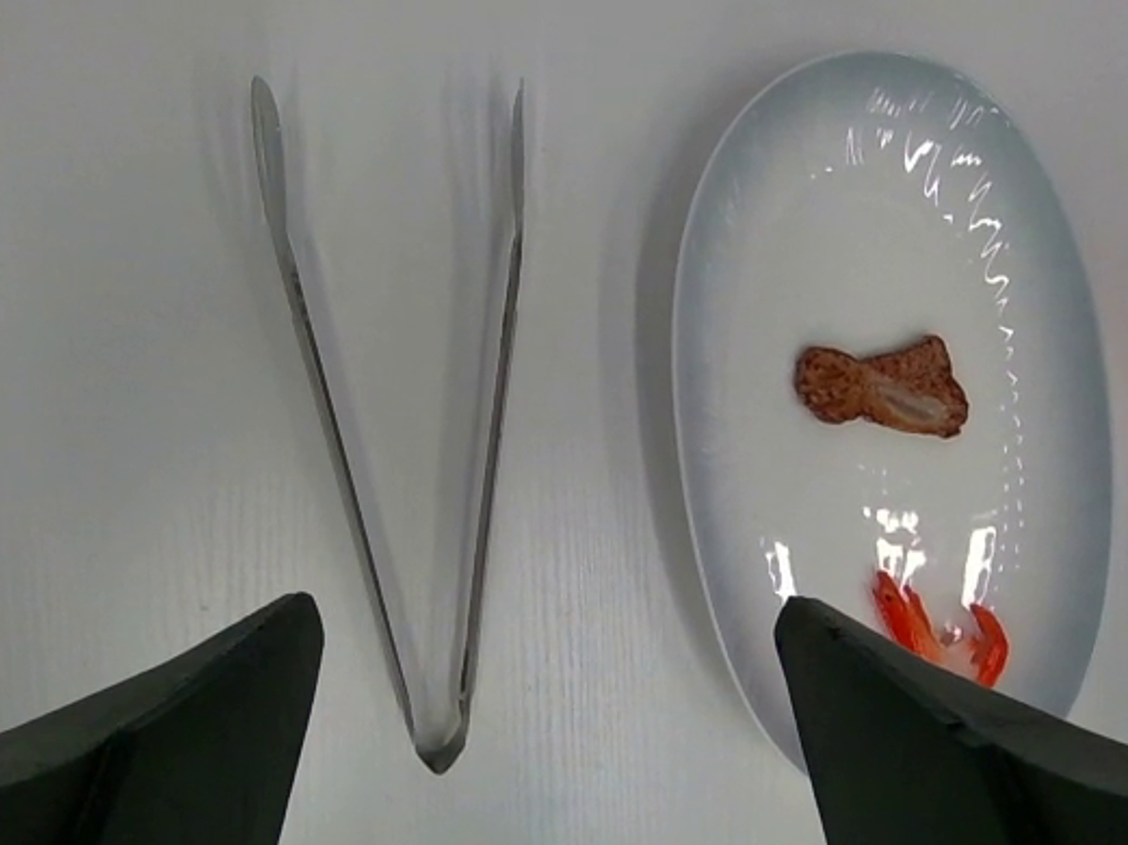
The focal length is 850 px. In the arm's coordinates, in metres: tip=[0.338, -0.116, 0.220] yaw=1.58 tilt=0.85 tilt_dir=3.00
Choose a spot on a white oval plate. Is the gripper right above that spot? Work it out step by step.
White oval plate: pixel (873, 211)
Where the gripper would land: (475, 542)
Offset right in the picture ≈ 0.170 m
Offset up in the picture ≈ 0.145 m
Picture right, in the arm's axes = (cos(yaw), sin(yaw)) = (cos(1.58), sin(1.58)) = (-0.009, 1.000)
Picture up, in the arm's axes = (-sin(yaw), cos(yaw)) = (-1.000, -0.009)
Move = offset right × picture right + offset up × picture up = 0.170 × (-0.009, 1.000) + 0.145 × (-1.000, -0.009) = (-0.147, 0.169) m
New position = tip + move = (0.338, -0.116) + (-0.147, 0.169) = (0.191, 0.053) m
Distance to move = √((-0.147)² + 0.169²) = 0.224 m
Lined up (within 0.02 m)? 0.224 ≥ 0.02, so no
